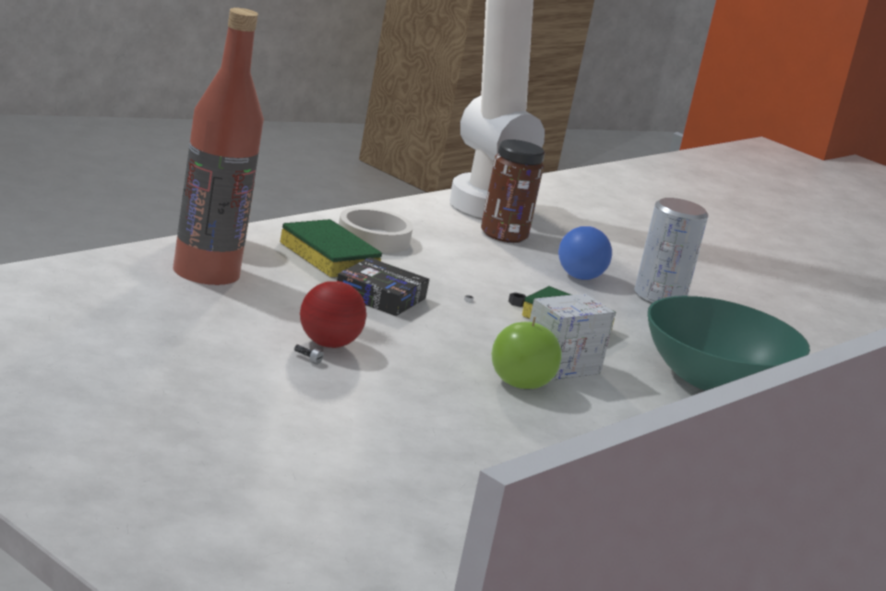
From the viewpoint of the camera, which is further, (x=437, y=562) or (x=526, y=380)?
(x=526, y=380)

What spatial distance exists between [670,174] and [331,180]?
2.27 meters

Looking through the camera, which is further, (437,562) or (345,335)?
(345,335)

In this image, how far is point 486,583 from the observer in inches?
40.89

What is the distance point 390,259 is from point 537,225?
29.3cm

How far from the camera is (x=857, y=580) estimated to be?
58.88 inches

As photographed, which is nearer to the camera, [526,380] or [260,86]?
[526,380]

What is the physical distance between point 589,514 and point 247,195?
2.953ft

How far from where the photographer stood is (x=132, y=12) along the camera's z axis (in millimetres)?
4891

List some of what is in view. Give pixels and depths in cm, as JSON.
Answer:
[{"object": "bowl", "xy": [721, 339], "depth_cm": 199.7}, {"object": "nut", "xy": [517, 299], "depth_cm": 203.3}]

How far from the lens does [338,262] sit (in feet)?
6.59

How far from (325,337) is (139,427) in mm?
272

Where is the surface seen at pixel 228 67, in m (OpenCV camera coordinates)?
(-0.230, -0.243, 1.858)

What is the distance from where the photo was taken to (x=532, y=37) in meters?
4.90

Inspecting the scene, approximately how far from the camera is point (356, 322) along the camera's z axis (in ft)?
5.90

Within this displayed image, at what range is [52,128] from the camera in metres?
4.80

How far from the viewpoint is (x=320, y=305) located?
1789 millimetres

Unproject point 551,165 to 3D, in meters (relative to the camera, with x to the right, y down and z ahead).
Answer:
(0.326, -0.389, 5.214)
